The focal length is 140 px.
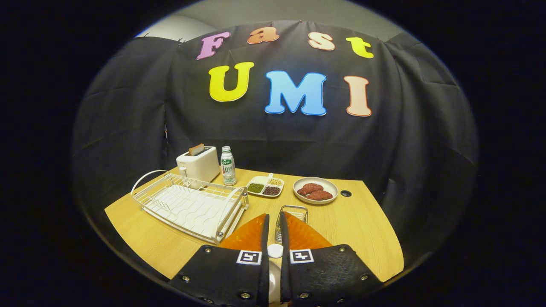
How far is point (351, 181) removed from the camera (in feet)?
2.26

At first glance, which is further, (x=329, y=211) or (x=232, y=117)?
(x=232, y=117)

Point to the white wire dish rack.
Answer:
[192,204]

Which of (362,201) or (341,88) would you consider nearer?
(362,201)

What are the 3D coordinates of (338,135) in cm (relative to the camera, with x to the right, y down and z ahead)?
(36.2, -15.7, 75.9)

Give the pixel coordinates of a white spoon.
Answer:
(274, 251)

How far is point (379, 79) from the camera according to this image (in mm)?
572

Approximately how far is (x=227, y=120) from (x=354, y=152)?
0.82 m

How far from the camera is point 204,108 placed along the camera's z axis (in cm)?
76.9

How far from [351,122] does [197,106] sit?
3.246 feet

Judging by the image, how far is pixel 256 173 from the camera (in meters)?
0.77

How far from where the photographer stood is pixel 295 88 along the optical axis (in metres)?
0.69

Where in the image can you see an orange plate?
(247, 236)

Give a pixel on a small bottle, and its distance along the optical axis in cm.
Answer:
(227, 166), 58.1 cm

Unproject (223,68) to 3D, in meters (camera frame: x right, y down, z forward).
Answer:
(-0.345, -0.666, 0.668)

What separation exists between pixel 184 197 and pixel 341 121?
905 millimetres

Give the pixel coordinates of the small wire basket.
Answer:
(294, 209)

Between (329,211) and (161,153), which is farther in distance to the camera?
(161,153)

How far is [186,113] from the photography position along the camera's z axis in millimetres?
782

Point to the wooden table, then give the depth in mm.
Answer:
(362, 230), 331 mm

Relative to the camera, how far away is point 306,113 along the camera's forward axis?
0.74 metres

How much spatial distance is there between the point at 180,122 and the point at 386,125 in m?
1.40

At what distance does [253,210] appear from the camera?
18.34 inches
